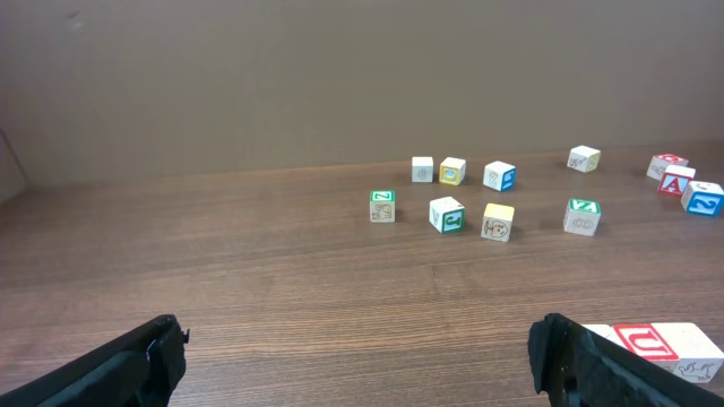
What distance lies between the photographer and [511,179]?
1.701 feet

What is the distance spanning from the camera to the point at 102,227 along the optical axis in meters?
0.486

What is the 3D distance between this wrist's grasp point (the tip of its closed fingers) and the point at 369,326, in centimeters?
23.4

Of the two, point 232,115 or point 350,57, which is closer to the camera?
point 350,57

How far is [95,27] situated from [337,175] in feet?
1.323

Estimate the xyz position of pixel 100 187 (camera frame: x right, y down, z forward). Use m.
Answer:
(-0.432, -0.029, 0.599)

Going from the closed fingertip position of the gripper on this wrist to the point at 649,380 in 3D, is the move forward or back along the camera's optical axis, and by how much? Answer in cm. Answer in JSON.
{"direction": "back", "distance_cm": 3.3}

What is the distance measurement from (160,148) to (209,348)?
0.422 meters

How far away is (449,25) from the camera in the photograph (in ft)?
1.745

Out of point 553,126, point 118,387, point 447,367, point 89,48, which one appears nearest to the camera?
point 118,387

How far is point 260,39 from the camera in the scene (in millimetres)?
529

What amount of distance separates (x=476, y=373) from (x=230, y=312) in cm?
22.0

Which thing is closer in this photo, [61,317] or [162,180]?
[61,317]

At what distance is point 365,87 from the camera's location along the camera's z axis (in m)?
0.571

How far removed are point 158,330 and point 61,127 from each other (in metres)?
0.674

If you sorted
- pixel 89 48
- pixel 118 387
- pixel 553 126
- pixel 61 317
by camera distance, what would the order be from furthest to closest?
pixel 553 126
pixel 89 48
pixel 61 317
pixel 118 387

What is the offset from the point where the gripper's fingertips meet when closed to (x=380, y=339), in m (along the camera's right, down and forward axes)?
(0.016, 0.078, 0.209)

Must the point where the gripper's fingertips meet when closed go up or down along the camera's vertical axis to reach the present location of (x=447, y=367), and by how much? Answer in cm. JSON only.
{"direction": "down", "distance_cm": 9.1}

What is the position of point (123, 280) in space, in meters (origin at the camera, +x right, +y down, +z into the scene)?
(-0.254, 0.081, 0.387)

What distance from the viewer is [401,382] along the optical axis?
0.270 m

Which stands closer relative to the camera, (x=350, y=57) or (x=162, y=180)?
(x=350, y=57)

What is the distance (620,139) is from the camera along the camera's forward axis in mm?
635

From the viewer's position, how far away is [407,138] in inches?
24.24

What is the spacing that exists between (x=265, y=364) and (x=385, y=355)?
0.095 m

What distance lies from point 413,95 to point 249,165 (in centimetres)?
29.7

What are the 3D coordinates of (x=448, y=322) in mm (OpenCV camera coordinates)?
(75, 102, 316)

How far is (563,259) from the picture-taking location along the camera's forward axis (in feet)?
1.250
